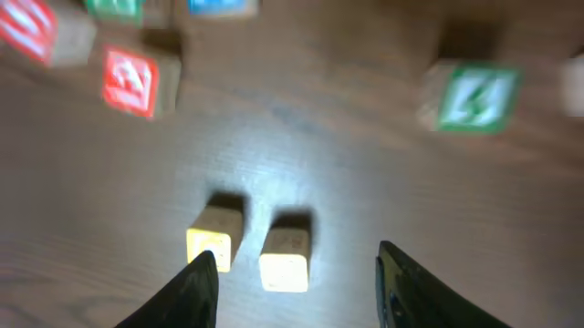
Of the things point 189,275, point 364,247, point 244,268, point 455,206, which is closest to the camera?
point 189,275

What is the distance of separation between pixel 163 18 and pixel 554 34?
211mm

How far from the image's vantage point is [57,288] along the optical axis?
274 millimetres

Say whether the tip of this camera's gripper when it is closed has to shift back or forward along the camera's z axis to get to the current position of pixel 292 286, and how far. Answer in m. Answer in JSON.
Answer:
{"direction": "forward", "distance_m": 0.103}

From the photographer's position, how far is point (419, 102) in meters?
0.17

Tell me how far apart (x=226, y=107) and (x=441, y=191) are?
15.0 centimetres

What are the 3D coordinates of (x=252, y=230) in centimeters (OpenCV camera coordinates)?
(-2.7, 5.1, 22.2)

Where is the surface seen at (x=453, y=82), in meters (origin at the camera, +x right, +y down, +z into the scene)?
(0.079, -0.038, 0.140)

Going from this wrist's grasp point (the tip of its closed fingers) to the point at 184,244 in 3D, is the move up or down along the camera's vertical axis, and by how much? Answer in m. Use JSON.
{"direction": "down", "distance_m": 0.031}

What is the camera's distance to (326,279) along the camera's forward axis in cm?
23.0

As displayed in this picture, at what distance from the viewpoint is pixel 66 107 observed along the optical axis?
0.20m

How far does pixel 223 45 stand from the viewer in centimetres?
17.6

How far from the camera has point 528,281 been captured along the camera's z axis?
0.21 m

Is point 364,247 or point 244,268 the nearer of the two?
point 364,247

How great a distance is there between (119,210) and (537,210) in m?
0.30

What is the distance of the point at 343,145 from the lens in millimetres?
190

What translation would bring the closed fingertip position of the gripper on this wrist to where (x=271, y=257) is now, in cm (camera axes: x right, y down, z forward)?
(-1.1, 2.7, 9.7)

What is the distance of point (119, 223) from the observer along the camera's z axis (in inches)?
9.30

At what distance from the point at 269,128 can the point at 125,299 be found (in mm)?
214

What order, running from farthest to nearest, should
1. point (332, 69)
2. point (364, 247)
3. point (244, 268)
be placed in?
point (244, 268), point (364, 247), point (332, 69)

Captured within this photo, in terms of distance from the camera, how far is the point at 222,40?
0.18 meters

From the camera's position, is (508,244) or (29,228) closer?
(508,244)

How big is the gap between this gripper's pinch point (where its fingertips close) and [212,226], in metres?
0.12

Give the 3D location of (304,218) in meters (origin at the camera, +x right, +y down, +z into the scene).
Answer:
(0.011, 0.040, 0.213)

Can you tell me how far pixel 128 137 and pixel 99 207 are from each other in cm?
7.0

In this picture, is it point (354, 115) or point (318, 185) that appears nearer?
point (354, 115)

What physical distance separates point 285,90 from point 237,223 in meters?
0.10
